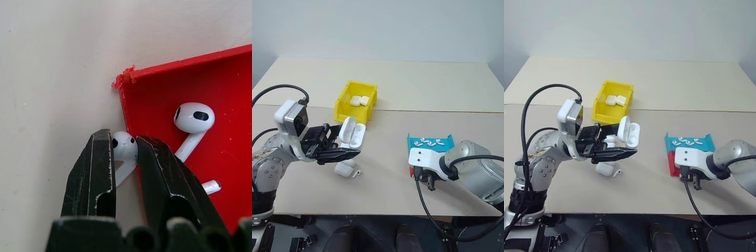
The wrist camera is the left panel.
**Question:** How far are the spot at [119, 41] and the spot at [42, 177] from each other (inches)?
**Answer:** around 3.0 inches

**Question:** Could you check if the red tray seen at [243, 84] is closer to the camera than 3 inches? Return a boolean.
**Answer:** false

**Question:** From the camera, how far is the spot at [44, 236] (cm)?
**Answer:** around 10.5 centimeters

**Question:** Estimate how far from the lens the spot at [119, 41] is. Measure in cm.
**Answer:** around 9.5 centimeters

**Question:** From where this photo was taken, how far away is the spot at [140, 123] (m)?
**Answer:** around 0.105 meters

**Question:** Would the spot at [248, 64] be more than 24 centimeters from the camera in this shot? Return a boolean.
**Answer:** false

